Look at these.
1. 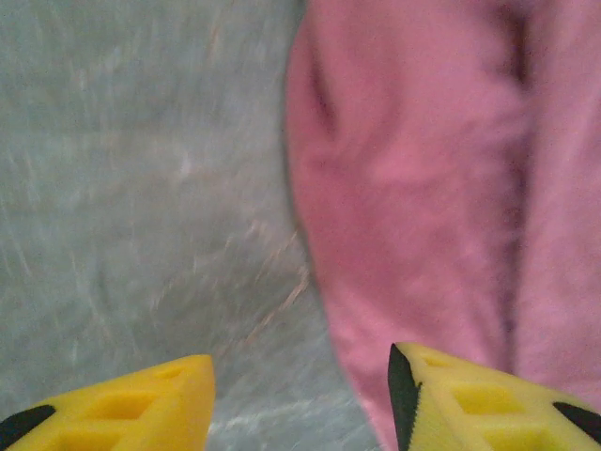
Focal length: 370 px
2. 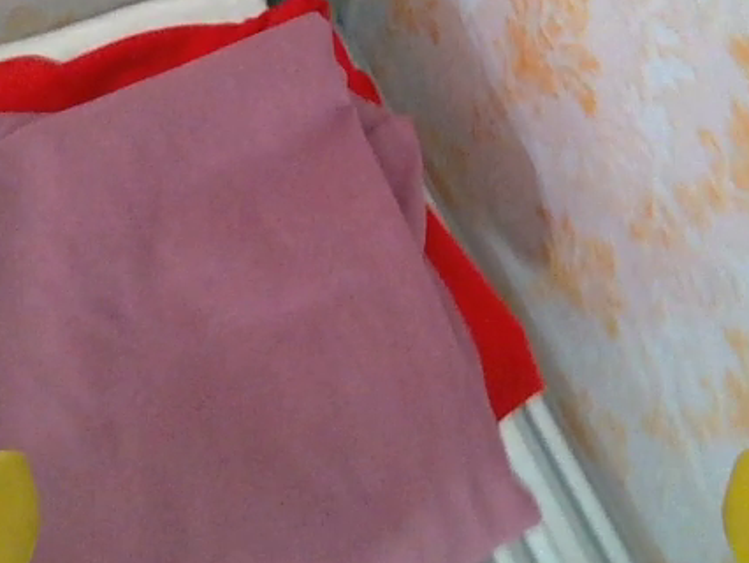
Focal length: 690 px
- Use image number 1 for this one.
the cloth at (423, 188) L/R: right
